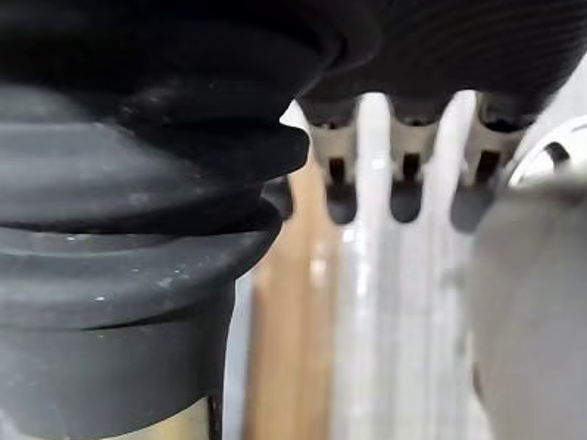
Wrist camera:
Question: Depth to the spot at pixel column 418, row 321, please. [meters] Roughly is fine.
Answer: ~0.57 meters

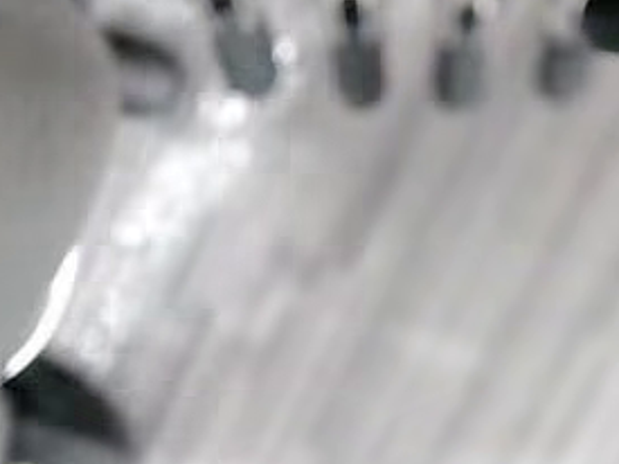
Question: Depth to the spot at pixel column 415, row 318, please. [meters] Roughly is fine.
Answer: ~0.65 meters

